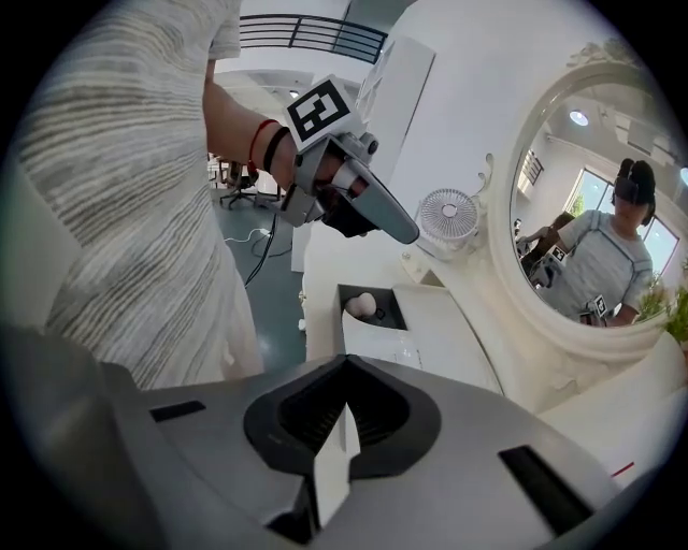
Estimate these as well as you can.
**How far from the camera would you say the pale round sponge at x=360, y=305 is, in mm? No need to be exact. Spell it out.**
Two hundred eighty millimetres.

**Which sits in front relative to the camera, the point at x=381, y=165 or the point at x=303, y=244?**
The point at x=381, y=165.

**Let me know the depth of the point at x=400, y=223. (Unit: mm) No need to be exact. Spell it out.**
One hundred fifty-six millimetres.

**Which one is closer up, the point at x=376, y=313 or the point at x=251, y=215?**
The point at x=376, y=313.

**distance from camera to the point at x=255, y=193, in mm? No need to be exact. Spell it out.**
Two thousand three hundred ninety-two millimetres.

